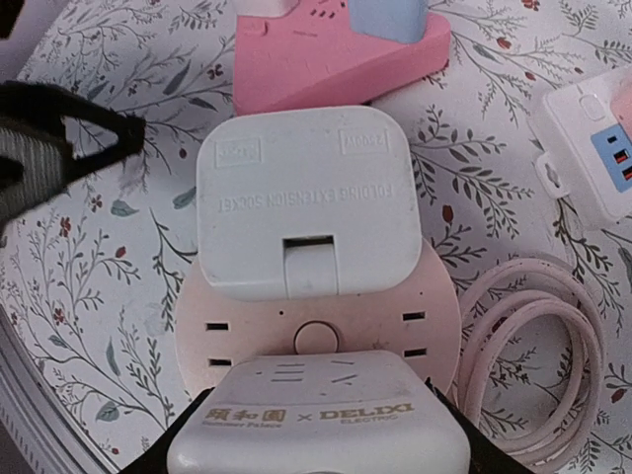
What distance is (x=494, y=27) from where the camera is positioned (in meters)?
0.185

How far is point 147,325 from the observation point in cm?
19.9

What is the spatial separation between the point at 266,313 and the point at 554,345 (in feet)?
0.506

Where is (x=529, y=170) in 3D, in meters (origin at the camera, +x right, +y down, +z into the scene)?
(0.121, -0.037, 0.165)

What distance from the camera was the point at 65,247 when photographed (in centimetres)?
23.1

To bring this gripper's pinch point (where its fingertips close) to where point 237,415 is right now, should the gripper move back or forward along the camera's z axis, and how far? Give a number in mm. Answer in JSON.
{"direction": "back", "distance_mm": 37}

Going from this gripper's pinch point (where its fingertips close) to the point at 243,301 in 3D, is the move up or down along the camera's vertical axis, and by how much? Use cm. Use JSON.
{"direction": "up", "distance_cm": 3.3}

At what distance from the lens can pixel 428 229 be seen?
6.79 inches

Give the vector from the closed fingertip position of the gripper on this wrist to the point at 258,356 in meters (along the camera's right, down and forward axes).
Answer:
(-0.020, -0.015, 0.005)

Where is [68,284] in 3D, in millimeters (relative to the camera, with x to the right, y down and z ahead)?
(-205, 41, 223)

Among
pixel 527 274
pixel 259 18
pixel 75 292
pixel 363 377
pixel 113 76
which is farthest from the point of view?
pixel 113 76

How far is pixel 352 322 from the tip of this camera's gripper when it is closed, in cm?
2.8

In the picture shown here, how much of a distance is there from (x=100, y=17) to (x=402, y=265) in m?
0.456

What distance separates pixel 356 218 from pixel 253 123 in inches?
1.66

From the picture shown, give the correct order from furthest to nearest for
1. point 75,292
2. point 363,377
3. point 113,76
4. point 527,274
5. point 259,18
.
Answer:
point 113,76
point 75,292
point 259,18
point 527,274
point 363,377

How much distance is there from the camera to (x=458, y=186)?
173 mm

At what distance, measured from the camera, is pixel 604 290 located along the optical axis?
142mm

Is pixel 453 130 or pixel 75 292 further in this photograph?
pixel 75 292

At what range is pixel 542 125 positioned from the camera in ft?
0.496

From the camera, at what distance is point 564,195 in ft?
0.500

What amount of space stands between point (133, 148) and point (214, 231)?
0.108m

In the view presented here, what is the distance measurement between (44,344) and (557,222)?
39.7cm

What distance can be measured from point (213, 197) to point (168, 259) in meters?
0.131

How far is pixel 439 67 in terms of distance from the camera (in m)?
0.180

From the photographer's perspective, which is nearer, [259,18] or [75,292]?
[259,18]

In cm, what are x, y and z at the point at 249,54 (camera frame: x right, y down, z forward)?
(-3.8, -10.1, 16.7)
